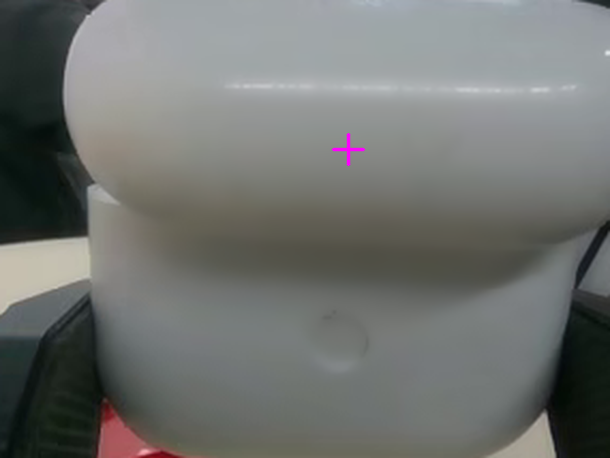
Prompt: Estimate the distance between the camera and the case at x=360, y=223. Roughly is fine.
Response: 3 in or so.

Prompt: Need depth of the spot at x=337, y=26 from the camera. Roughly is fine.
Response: I'd estimate 3 in.

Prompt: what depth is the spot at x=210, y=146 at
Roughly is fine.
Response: That's 3 in.

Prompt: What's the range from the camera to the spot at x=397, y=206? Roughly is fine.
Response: Its depth is about 3 in.

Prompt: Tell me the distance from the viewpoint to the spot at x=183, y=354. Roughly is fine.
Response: 3 in or so.

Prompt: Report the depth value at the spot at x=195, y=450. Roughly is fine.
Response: I'd say 4 in.

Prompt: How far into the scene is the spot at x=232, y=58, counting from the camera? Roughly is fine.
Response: The camera is 3 in from the spot at x=232, y=58.

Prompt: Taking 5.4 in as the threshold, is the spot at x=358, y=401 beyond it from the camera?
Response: no

